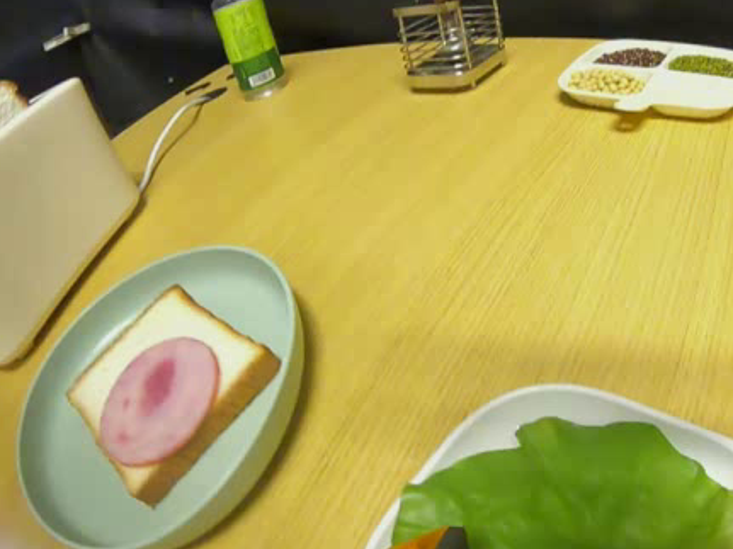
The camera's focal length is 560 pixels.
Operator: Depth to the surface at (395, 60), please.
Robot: 0.663 m.
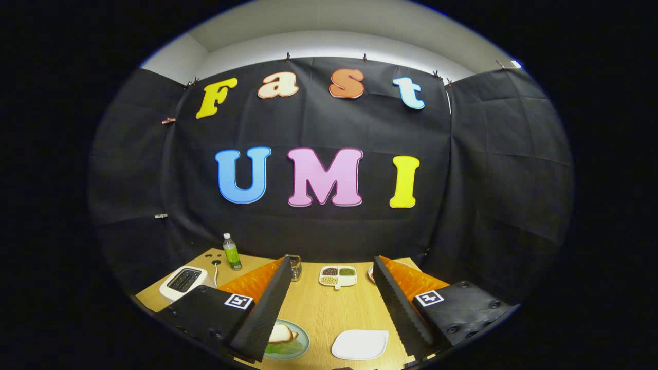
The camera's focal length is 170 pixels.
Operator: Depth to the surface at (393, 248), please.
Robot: 0.872 m.
